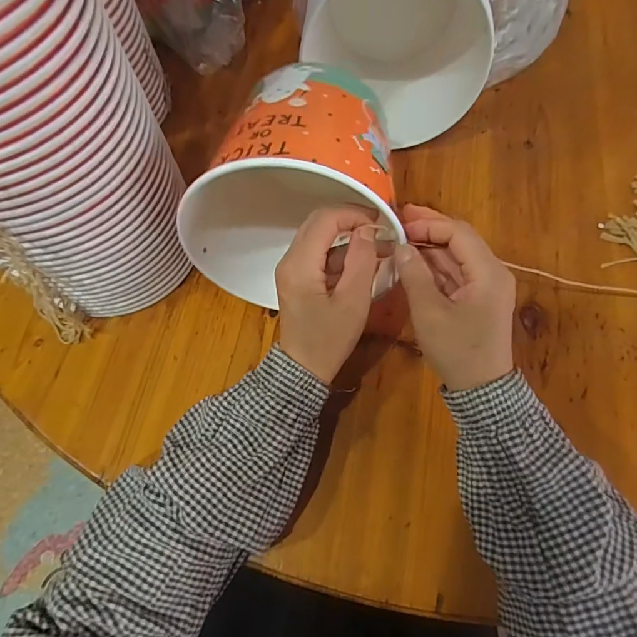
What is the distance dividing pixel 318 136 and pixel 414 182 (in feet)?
0.653

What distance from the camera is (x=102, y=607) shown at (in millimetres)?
241

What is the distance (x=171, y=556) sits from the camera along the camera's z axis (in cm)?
25.6

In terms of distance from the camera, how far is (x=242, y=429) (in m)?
0.275

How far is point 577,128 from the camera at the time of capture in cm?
45.2

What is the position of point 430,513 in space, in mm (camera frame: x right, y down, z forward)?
(83, 145, 312)

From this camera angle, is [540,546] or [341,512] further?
[341,512]

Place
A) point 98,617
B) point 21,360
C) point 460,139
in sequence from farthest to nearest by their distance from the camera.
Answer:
point 460,139, point 21,360, point 98,617

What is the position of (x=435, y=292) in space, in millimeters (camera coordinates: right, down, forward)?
(75, -16, 267)

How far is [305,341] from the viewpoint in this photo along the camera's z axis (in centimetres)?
27.6

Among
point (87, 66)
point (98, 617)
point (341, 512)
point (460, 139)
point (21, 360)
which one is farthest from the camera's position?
point (460, 139)

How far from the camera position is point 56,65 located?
0.829 feet

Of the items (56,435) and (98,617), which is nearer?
(98,617)

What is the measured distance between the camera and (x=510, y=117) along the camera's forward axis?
1.518 feet

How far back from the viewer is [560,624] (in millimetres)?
239

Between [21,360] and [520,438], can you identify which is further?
[21,360]

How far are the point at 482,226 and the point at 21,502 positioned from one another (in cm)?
125.3

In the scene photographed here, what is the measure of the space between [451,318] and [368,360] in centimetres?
11.2

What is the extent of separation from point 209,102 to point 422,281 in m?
0.375

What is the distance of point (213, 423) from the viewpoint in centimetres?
28.4

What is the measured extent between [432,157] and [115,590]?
0.454 metres

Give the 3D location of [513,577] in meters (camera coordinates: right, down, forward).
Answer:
(0.114, 0.151, 0.245)

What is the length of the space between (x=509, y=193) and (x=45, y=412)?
0.470m
